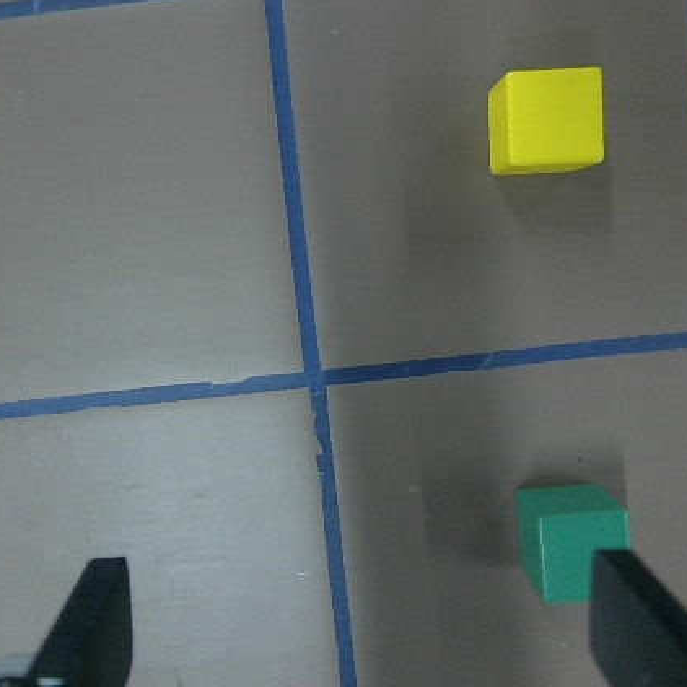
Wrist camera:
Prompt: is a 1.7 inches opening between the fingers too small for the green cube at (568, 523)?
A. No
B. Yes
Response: B

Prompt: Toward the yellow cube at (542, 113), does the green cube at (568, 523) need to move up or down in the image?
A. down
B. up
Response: B

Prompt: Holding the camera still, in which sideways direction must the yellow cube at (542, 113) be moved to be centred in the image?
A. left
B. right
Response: A

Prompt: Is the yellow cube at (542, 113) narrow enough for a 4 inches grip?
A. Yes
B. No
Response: A

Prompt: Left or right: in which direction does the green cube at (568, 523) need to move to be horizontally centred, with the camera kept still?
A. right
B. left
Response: B

